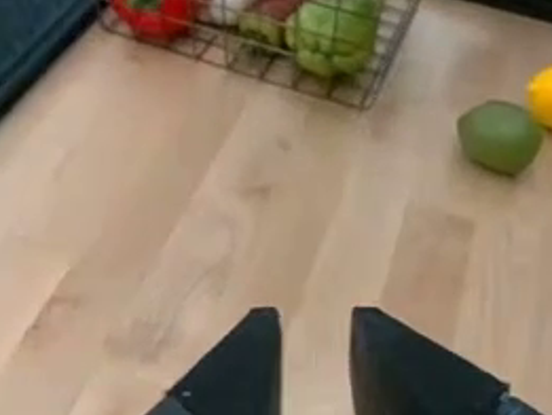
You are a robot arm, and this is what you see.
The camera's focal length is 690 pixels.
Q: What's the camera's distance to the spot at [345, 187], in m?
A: 0.494 m
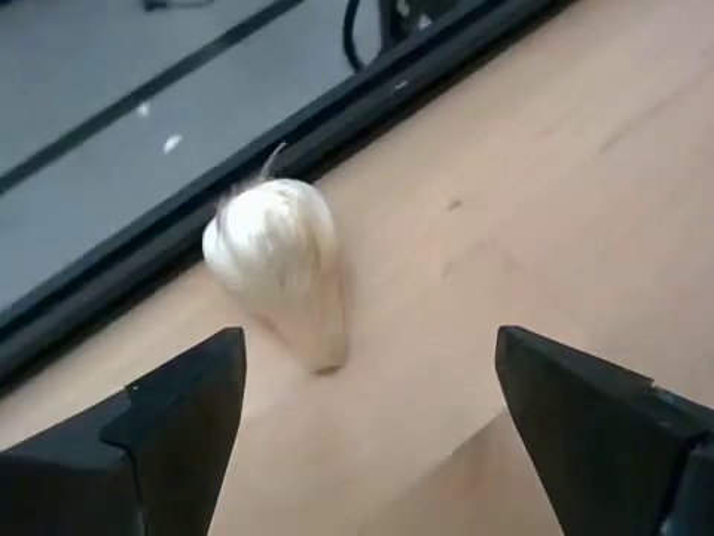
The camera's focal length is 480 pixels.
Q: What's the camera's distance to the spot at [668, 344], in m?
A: 0.160 m
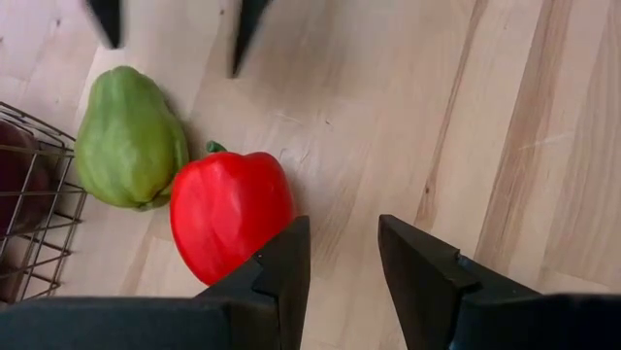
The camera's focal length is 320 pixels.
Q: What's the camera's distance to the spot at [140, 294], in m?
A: 0.241 m
